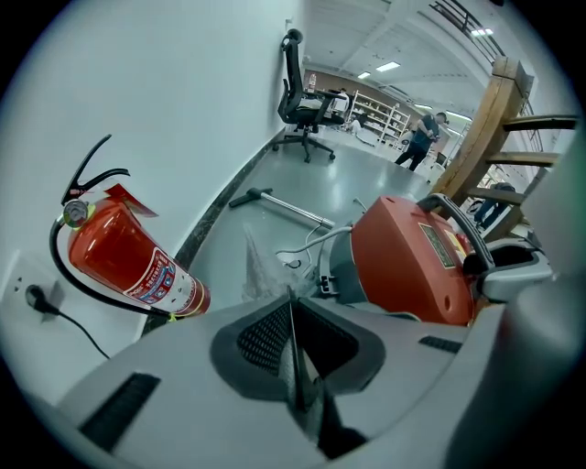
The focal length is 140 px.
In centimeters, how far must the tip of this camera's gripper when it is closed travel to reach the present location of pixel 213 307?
45.1

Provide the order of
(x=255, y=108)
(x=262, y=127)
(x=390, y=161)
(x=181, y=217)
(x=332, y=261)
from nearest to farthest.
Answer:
1. (x=332, y=261)
2. (x=181, y=217)
3. (x=255, y=108)
4. (x=262, y=127)
5. (x=390, y=161)

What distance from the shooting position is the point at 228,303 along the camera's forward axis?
0.415m

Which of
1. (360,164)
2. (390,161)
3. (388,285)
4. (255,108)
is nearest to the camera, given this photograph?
(388,285)

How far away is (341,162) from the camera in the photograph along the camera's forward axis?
1.425 m

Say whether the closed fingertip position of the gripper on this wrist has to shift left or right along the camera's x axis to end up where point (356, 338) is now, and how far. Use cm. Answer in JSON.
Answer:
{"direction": "right", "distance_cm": 2.1}

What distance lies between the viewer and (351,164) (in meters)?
1.444

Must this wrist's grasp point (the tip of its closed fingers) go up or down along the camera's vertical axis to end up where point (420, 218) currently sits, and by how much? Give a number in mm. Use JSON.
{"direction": "up", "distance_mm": 68}

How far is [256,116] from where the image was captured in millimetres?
777

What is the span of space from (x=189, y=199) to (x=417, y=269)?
1.931ft

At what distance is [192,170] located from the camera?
388mm

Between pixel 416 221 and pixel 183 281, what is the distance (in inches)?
17.64

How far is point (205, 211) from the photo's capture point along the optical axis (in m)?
0.522

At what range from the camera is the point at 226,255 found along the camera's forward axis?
52.3 cm

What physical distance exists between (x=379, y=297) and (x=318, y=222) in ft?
1.795

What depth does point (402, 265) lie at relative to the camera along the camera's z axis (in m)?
0.099

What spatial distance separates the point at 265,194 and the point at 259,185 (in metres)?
0.235

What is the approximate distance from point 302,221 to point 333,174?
0.730m

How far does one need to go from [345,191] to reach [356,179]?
34.2cm

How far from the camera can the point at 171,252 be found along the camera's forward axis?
1.211 ft

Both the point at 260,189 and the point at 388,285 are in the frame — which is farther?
the point at 260,189

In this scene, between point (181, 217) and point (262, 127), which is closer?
point (181, 217)

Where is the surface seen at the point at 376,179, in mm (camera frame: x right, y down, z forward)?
(911, -548, 1316)

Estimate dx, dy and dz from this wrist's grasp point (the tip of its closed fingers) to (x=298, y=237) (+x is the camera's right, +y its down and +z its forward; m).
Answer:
(0.020, -0.019, 0.525)

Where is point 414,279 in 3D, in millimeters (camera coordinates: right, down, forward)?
(97, 40, 86)

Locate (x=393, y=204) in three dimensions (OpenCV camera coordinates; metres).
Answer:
(0.114, -0.029, 0.136)

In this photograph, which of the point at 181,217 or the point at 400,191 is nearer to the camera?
the point at 181,217
